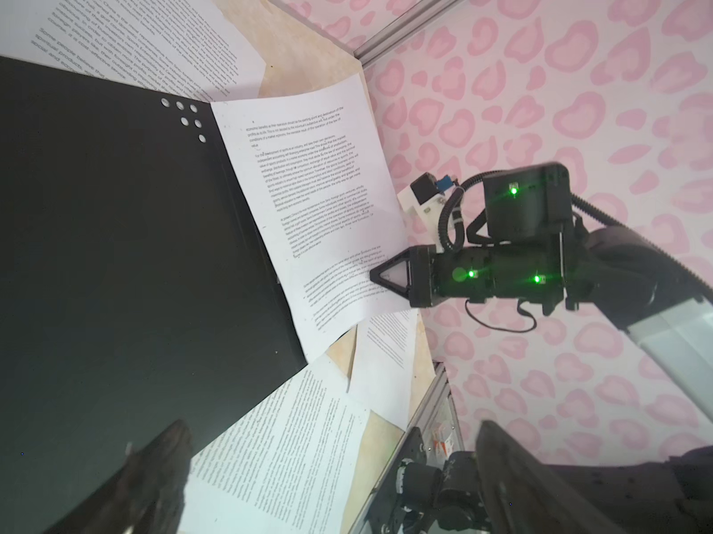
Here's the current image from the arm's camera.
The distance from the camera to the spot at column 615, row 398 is 63.9 centimeters.
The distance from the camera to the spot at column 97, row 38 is 23.7 centimeters.
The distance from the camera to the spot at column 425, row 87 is 67.8 centimeters.
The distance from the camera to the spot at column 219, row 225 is 30.6 centimeters.
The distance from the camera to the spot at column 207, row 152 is 30.7 centimeters.
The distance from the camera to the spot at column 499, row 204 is 30.8 centimeters.
